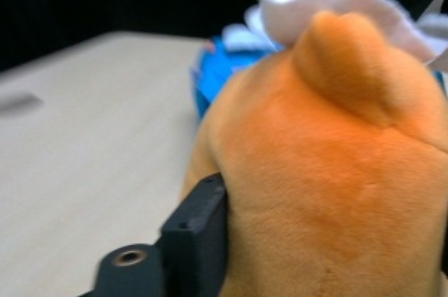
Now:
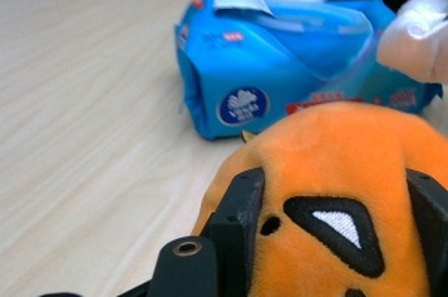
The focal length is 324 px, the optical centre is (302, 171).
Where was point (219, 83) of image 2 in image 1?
hidden
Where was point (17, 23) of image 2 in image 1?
[60, 84]
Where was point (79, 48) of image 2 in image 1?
[110, 99]
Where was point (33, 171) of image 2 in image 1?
[67, 208]
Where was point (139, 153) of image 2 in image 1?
[161, 186]
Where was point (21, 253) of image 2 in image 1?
[53, 281]
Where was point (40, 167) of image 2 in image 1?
[73, 203]
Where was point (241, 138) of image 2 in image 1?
hidden
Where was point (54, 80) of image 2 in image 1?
[88, 129]
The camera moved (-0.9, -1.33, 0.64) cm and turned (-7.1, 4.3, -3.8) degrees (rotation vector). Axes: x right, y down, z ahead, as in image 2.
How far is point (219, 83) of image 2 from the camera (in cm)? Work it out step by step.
In image 1: hidden, so can't triangulate
Estimated depth ≈ 21.1 cm
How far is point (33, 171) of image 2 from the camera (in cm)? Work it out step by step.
In image 1: (67, 208)
Lens distortion: small
Without the rotation = (67, 208) rotated by (7.1, -4.3, 3.8) degrees = (28, 151)
Disparity in y = 151 − 171 = -20 px
Pixels from centre = 151 − 171 = -20 px
Depth = (focal length × move down − pixels from centre × move ahead) / disparity = (324 × (-1.33) − (-20) × 0.64) / (-20) = (-430.92 − (-12.8)) / (-20) = -418.12 / (-20) = 20.9 cm
